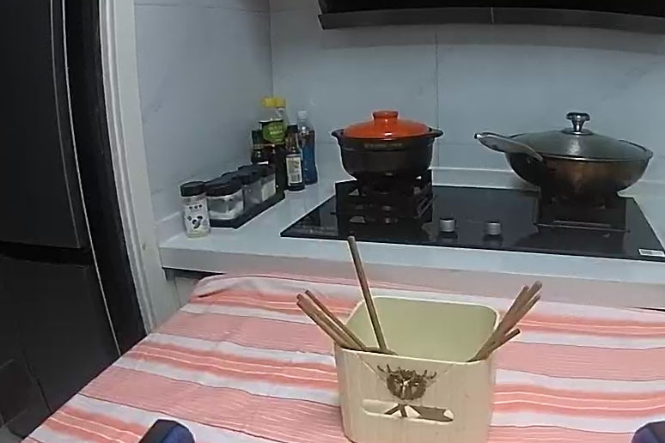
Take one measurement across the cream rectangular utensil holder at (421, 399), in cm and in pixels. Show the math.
Real size ≈ 15.5 cm
Edge pixels: (338, 371), (492, 382)
Size in pixels = sqrt((492 - 338)^2 + (382 - 371)^2) = 154 px
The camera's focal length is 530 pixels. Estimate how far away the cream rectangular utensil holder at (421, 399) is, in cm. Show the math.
Depth = focal length * real size / size in pixels = 530 * 15.5 / 154 = 53.3 cm
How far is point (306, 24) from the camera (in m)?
1.342
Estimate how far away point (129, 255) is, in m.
0.959
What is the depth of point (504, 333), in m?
0.481
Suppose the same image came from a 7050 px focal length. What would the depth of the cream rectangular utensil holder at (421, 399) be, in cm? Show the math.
Depth = focal length * real size / size in pixels = 7050 * 15.5 / 154 = 709.6 cm
